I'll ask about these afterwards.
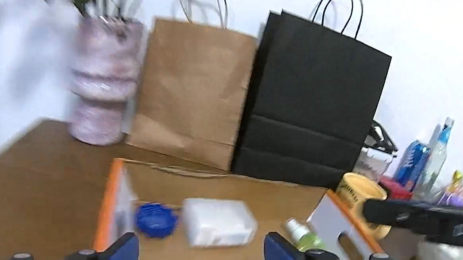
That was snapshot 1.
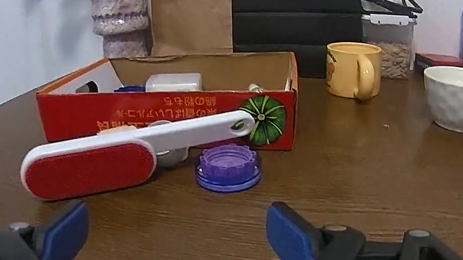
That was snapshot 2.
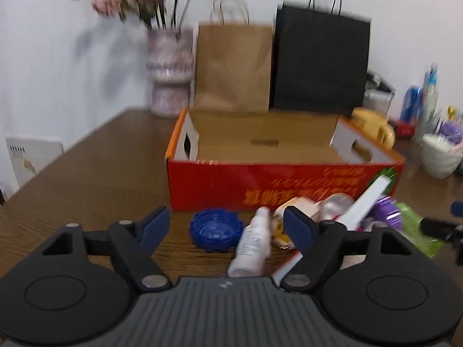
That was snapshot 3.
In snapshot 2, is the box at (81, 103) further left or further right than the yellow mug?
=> left
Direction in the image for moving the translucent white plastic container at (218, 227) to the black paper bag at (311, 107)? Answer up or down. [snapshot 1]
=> up
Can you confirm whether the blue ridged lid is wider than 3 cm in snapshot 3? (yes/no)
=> yes
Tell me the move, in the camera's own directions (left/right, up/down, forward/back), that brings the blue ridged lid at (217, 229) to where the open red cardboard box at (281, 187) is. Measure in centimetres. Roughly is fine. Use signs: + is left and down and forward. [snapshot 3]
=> -7, -4, +4
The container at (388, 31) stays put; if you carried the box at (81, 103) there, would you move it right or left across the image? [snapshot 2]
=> right
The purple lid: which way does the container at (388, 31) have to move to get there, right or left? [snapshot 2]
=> left
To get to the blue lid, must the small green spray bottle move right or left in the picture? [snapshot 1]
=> left
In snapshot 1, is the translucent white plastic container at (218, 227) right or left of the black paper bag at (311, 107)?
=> left
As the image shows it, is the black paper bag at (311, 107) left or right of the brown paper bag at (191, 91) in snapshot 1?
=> right
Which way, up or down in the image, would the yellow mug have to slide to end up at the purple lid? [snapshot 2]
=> down
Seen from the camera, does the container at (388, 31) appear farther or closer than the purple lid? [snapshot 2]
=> farther
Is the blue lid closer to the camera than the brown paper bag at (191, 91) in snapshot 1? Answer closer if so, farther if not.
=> closer
